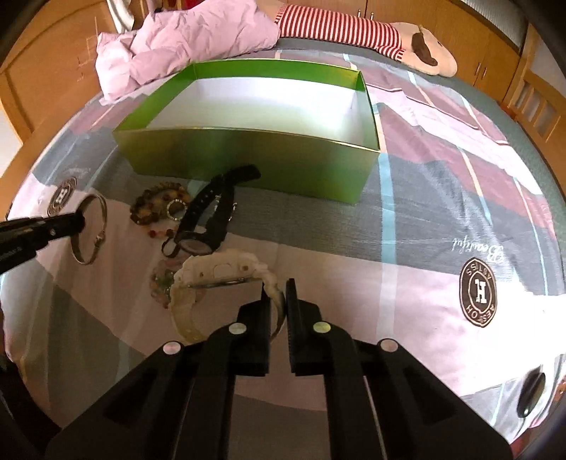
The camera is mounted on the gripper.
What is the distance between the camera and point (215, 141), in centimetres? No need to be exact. 17 centimetres
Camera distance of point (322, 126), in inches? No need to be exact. 11 inches
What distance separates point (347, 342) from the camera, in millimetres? 66 millimetres
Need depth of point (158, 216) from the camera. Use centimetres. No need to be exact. 20 centimetres
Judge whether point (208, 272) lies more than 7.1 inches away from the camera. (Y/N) N
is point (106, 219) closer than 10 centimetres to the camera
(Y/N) N
